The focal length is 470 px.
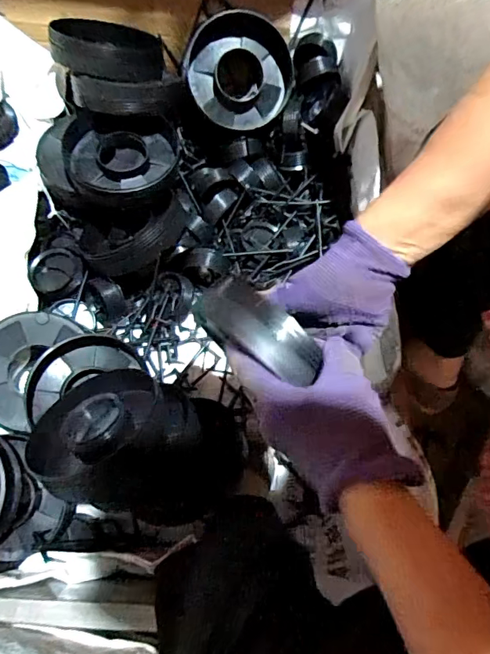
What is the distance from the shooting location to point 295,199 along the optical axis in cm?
69.4

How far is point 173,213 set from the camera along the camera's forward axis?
66.2 centimetres

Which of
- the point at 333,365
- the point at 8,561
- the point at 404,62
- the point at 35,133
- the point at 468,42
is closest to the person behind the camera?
the point at 333,365

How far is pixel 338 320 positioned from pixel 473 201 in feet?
0.436

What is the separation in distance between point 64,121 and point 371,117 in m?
0.432

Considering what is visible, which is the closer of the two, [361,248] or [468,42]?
[361,248]

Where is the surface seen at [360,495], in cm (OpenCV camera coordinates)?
(6.7, 9.8, 27.0)

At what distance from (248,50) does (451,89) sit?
33.6cm

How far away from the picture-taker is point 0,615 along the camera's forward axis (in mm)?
413

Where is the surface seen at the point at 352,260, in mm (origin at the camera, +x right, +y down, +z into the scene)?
(83, -51, 358)

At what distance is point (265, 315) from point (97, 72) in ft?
1.537

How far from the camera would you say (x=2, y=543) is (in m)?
0.567

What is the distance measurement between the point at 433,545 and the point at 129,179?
557mm

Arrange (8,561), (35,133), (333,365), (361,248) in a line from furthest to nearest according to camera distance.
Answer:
(35,133) > (8,561) > (361,248) > (333,365)

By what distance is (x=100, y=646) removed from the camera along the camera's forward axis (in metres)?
0.401

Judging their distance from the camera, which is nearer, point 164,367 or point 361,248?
point 361,248

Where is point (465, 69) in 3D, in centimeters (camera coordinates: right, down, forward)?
(20.3, -23.7, 42.9)

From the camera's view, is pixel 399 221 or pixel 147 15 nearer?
pixel 399 221

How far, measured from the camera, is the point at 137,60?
621 millimetres

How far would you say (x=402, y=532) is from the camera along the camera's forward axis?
245mm

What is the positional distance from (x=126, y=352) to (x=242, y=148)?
1.159ft

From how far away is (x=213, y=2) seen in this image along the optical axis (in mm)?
688

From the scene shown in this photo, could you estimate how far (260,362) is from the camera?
1.092ft
